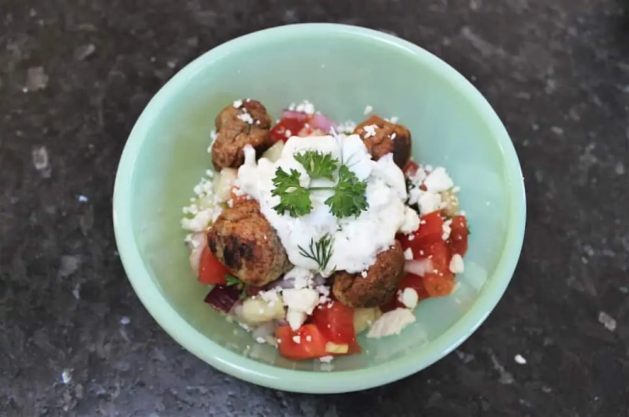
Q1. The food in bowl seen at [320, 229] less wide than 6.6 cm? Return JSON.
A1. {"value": false}

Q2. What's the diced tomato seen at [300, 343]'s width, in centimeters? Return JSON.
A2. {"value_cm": 2.2}

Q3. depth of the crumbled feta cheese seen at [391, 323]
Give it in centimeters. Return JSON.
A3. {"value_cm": 47.6}

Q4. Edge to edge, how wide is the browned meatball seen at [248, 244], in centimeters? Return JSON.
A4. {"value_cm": 3.8}

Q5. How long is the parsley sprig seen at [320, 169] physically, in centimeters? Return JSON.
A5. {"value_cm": 4.0}

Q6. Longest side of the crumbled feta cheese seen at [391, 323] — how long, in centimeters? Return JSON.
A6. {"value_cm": 2.4}

